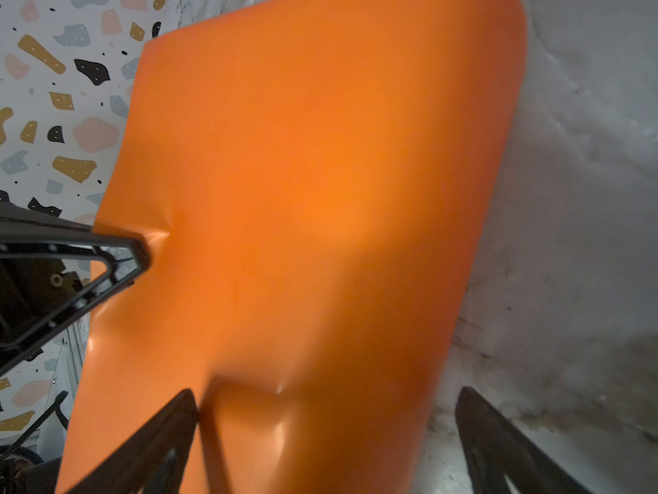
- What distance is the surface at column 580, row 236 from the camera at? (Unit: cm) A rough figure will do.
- 10 centimetres
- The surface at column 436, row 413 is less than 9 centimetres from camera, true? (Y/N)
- N
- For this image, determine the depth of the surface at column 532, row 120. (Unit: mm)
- 115 millimetres
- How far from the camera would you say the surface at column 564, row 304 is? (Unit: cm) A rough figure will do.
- 10 centimetres
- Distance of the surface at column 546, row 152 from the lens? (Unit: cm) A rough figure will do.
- 11 centimetres
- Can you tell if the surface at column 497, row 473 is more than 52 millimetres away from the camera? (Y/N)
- Y
